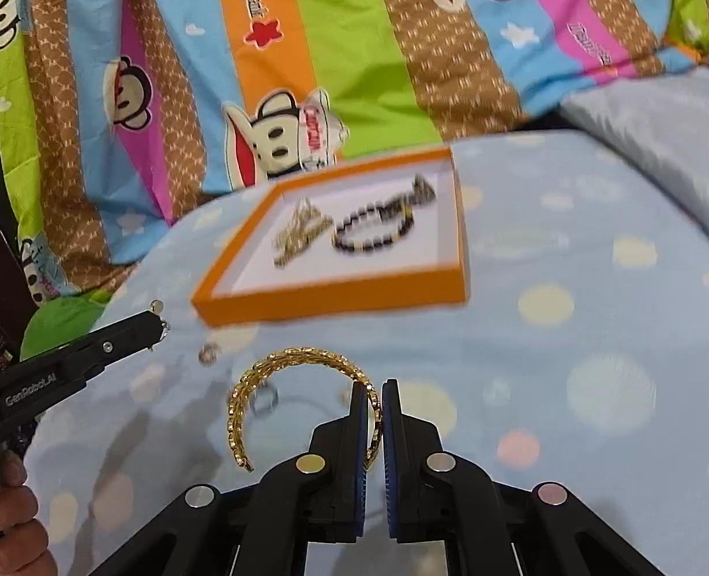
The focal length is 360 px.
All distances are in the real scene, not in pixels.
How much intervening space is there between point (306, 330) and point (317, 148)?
0.40 metres

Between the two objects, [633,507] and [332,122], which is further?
[332,122]

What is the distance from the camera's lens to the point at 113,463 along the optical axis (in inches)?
8.02

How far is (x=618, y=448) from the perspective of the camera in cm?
11.6

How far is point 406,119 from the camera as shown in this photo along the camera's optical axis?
1.694 ft

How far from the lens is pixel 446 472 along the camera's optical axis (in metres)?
0.07

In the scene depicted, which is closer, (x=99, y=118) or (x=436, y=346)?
(x=436, y=346)

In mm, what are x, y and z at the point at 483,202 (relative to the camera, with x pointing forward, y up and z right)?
(297, 77, 113)

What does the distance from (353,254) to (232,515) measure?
0.808 ft

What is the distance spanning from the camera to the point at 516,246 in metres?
0.24

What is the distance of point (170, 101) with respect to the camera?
1.983 ft

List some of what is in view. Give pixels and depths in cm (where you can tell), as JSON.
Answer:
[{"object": "small gold ring", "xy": [209, 352]}, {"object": "orange-rimmed tray", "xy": [328, 300], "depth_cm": 22.9}, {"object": "gold chain bangle", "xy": [281, 371]}, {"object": "black bead bracelet", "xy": [370, 235]}]

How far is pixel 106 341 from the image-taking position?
14.4 cm

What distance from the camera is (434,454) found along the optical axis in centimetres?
7.7

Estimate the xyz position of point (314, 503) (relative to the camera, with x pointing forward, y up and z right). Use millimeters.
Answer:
(68, -47, -10)

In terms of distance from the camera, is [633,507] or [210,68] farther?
[210,68]

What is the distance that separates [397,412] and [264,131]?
554mm

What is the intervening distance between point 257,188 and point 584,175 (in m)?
0.44
